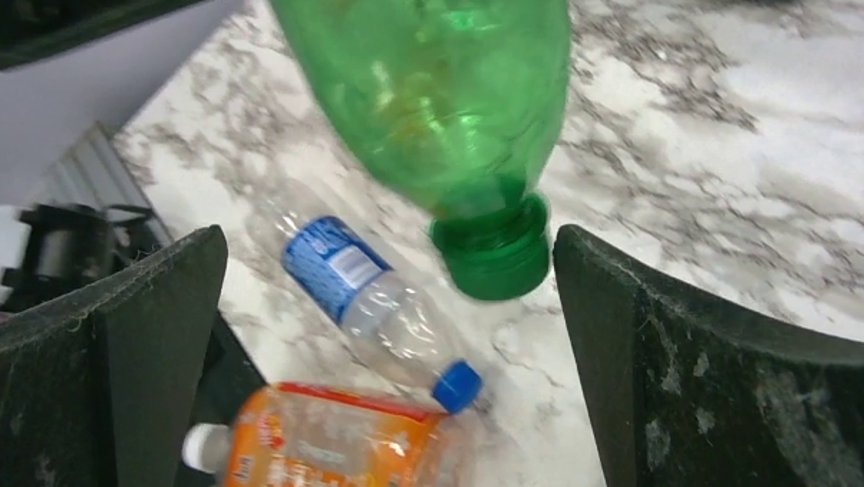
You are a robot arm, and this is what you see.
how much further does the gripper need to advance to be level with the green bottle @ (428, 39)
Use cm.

0.5 cm

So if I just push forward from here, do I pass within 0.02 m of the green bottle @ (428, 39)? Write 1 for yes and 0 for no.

0

